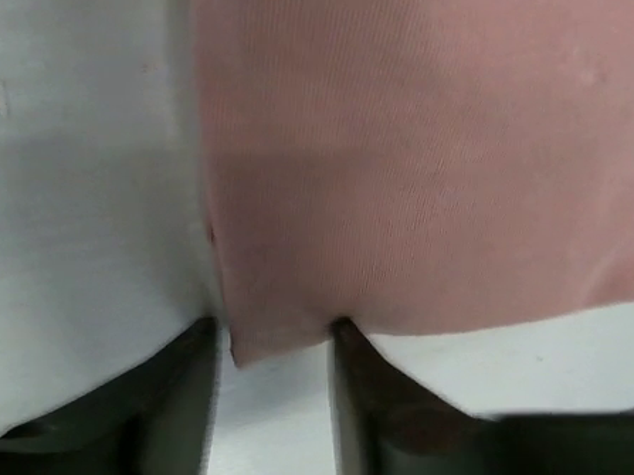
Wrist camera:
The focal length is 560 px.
Estimate how far from the lens point [67, 133] is. Tell me briefly.
0.11 m, roughly.
distance point [545, 65] and point [65, 333]
Tell me briefly.
Roughly 0.13 m in a straight line.
Does point [65, 333] fall at a range of less than 0.2 m from the camera?
Yes
From this vantage point, how far off is point [74, 20]? Tell me briefly.
It's 0.09 m away.
